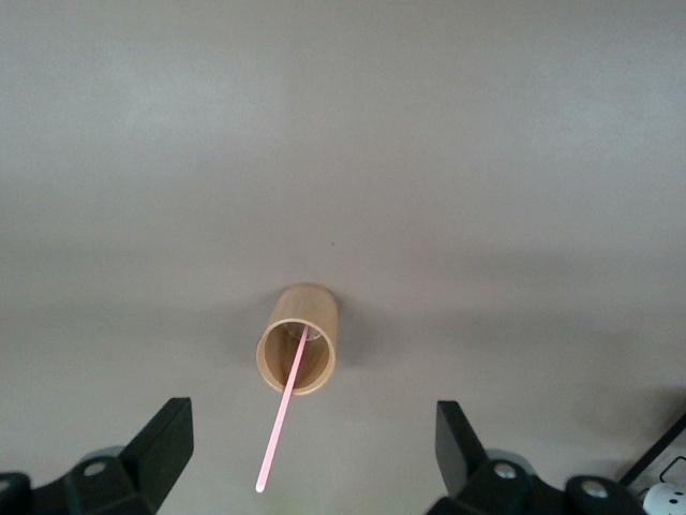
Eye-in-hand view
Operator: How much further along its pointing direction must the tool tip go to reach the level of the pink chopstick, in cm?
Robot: Close to 17.4cm.
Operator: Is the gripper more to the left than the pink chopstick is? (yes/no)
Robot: No.
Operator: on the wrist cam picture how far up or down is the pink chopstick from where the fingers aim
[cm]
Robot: Approximately 13.3cm down.
